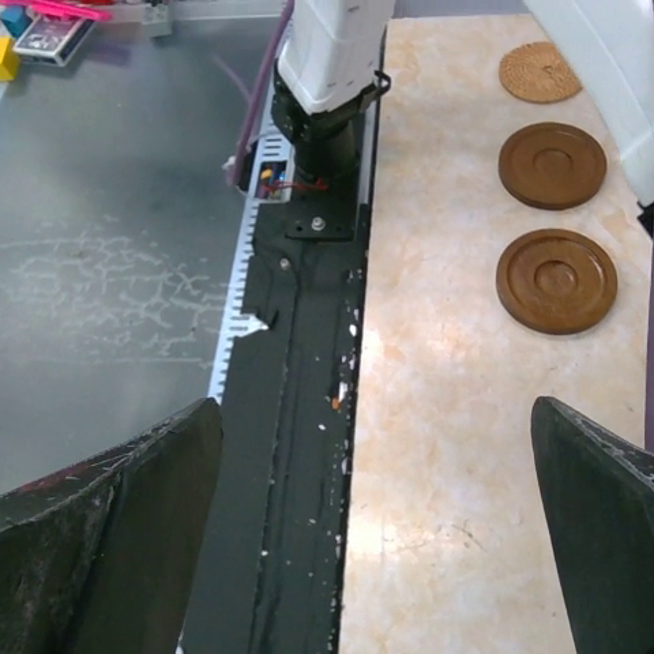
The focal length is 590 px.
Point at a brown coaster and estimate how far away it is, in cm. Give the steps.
Location: (557, 271)
Endpoints: (496, 282), (616, 282)
Size in the image = 616 - 496 = 120 px
Real size ≈ 10.9 cm
Depth = focal length * real size / size in the image = 590 * 10.9 / 120 = 53.6 cm
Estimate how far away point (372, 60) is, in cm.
46.2
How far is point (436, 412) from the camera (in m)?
0.504
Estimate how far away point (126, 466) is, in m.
0.096
